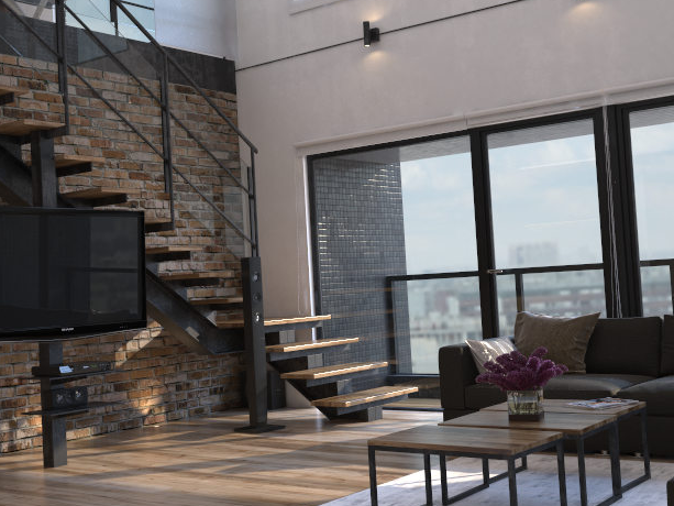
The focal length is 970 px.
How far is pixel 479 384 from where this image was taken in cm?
560

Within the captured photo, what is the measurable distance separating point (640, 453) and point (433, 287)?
2.50m

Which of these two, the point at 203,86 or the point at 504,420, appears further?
the point at 203,86

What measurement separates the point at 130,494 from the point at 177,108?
2720mm

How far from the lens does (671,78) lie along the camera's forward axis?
237 inches

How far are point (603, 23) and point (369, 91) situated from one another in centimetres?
191

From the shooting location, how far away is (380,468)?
5153 mm

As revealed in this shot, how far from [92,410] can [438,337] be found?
255 centimetres

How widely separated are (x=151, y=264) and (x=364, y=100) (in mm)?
2095

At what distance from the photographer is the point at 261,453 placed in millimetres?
5835

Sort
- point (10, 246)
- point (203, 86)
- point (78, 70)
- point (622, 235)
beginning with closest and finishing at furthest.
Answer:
point (10, 246), point (78, 70), point (622, 235), point (203, 86)

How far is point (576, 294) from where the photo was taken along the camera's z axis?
656cm

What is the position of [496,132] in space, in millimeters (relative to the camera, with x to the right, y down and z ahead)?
(1136, -858, 6906)

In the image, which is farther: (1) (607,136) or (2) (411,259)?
(2) (411,259)

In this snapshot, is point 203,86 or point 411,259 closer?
point 411,259

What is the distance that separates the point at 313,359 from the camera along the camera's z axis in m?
7.29

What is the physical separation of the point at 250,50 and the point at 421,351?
2982 mm

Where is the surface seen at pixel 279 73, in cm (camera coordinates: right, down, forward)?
(-47, -149, 808)

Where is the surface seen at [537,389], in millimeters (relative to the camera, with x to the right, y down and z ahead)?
(858, 587, 4173)

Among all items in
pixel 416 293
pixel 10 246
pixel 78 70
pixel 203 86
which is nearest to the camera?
pixel 10 246

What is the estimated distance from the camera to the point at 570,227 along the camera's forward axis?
6583mm

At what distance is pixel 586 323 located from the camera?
229 inches

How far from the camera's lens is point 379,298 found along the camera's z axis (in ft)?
24.8
